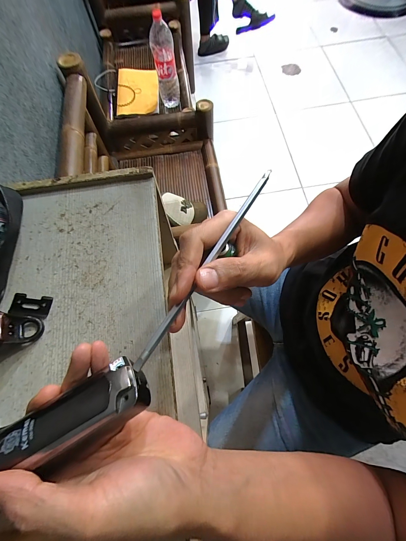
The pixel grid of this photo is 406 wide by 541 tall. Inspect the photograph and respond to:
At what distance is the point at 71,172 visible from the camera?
2.165 ft

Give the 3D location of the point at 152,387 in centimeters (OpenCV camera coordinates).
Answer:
(-4.6, 10.7, 22.1)

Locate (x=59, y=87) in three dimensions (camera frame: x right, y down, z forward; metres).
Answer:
(-0.472, -0.603, 0.797)

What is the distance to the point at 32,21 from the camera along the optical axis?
723 mm

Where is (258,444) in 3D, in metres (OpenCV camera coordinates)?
(0.107, 0.337, 0.469)

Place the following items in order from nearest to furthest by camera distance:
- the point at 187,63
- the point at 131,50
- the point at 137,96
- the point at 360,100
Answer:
the point at 137,96 → the point at 131,50 → the point at 360,100 → the point at 187,63

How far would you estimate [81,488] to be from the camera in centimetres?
13.6

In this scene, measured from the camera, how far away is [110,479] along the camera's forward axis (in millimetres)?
137

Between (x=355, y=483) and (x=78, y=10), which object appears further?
(x=78, y=10)

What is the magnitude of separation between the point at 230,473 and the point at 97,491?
0.333ft

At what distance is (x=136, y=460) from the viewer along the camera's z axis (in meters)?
0.149

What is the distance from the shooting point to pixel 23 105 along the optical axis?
0.609 metres

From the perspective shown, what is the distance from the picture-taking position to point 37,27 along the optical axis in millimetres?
747

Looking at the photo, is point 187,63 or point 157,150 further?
point 187,63

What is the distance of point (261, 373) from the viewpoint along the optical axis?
55.8cm

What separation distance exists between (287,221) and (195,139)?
2.393 ft

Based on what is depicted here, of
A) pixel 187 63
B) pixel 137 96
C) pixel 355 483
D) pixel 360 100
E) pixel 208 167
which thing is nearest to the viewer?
pixel 355 483

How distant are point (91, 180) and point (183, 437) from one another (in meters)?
0.286

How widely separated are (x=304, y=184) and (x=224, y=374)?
144.8 cm

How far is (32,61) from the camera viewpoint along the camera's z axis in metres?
0.676

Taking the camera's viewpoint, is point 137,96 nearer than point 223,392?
No

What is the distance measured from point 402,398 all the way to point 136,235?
1.060 feet

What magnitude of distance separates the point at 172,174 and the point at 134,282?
2.982ft
